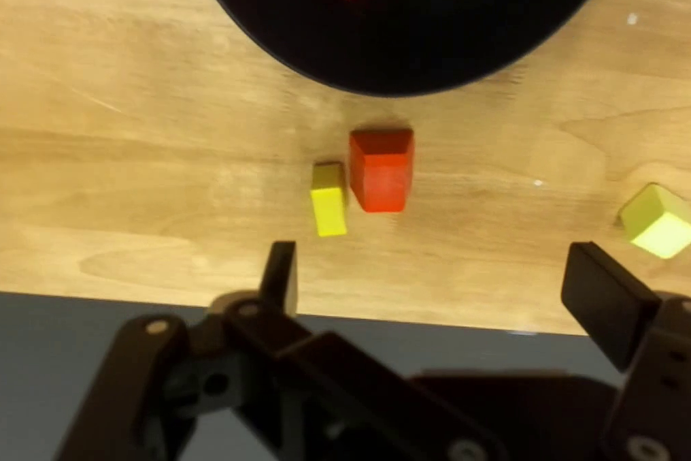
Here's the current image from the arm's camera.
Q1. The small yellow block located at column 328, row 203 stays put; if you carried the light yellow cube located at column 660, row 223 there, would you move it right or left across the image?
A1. left

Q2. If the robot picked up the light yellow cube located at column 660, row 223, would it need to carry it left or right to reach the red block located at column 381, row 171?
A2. left

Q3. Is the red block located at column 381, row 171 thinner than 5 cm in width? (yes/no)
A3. Yes

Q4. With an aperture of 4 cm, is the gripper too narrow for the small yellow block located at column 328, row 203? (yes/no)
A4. No

